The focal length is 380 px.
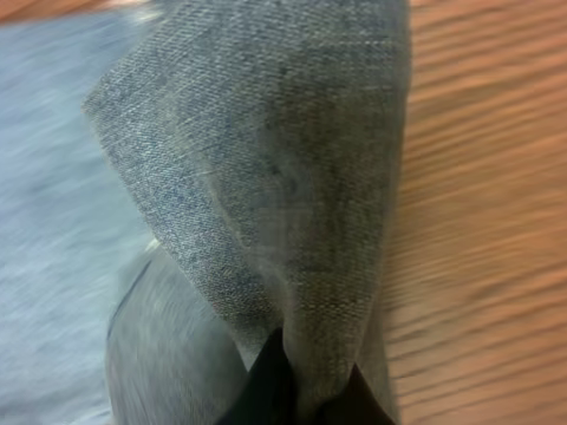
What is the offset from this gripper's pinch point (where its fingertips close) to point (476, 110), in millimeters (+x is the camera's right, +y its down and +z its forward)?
(80, -80, 69)

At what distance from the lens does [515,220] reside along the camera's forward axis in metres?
0.172

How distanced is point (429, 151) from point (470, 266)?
0.195ft

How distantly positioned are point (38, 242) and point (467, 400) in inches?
9.14

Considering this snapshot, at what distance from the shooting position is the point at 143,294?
7.26 inches

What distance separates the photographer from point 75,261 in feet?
0.624

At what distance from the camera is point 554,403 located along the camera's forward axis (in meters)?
0.190

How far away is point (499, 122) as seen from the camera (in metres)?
0.164

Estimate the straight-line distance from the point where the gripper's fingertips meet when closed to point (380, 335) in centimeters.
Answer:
11.0

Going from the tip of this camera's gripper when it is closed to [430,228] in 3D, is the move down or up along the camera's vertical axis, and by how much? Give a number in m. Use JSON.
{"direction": "up", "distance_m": 0.027}

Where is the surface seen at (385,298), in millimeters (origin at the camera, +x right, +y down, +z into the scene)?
(51, 42, 188)

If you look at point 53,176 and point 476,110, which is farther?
point 53,176

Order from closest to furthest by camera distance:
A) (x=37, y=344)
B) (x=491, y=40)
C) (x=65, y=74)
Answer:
(x=491, y=40) < (x=65, y=74) < (x=37, y=344)

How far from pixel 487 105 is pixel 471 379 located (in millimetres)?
137

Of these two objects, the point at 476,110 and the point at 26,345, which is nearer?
the point at 476,110

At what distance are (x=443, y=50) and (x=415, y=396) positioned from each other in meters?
0.171

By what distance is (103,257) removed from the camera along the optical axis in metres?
0.187

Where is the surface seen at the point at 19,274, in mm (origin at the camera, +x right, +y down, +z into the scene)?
(-132, 31, 198)

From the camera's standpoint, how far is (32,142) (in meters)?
0.186

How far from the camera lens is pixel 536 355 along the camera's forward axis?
186 mm

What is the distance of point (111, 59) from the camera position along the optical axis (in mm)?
173

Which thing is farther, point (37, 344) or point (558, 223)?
point (37, 344)

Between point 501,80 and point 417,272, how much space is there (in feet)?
0.308

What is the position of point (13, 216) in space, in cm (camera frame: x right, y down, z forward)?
(-13.2, 0.2, 19.4)

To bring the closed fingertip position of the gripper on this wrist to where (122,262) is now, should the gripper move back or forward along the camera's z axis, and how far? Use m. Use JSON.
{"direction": "forward", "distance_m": 0.090}

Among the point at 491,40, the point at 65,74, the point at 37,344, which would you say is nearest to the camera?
the point at 491,40

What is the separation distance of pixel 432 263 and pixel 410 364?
0.182ft
